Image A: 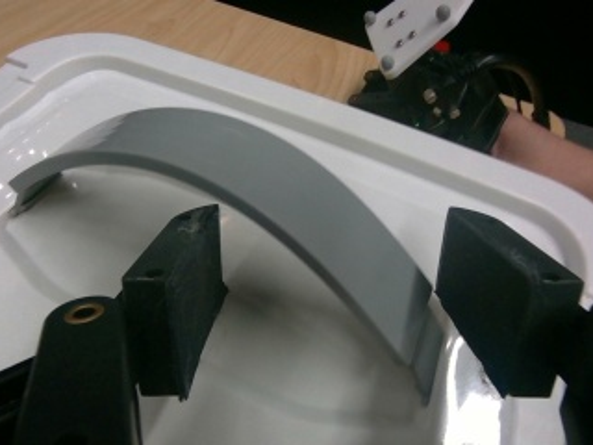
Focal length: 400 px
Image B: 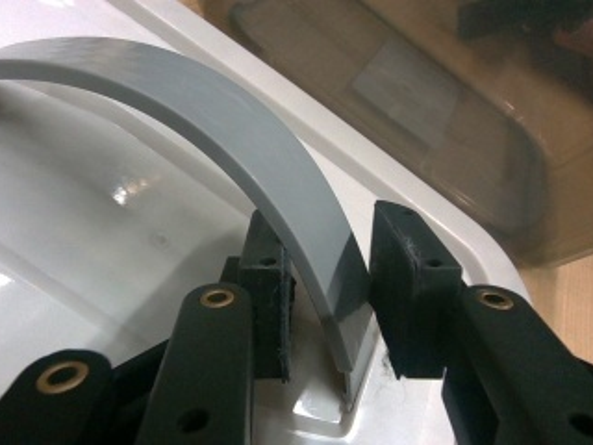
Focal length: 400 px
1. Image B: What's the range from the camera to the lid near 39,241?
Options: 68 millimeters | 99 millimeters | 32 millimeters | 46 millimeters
99 millimeters
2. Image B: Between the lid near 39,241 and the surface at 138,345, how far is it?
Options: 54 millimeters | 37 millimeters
37 millimeters
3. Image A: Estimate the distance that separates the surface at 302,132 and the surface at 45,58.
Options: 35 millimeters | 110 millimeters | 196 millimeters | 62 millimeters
110 millimeters
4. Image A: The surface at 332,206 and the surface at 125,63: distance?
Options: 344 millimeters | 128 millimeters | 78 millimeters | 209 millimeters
128 millimeters
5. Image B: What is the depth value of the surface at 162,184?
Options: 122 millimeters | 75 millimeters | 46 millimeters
122 millimeters
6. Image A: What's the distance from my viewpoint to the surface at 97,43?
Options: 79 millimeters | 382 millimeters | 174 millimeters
174 millimeters
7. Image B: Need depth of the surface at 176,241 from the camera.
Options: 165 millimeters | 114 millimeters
114 millimeters
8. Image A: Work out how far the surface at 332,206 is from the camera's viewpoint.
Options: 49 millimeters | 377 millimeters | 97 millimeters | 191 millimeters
97 millimeters
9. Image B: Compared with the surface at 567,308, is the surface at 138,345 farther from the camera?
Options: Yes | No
No
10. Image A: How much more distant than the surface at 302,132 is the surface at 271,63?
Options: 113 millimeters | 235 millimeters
235 millimeters
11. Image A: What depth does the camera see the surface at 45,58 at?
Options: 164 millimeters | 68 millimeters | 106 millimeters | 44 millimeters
164 millimeters
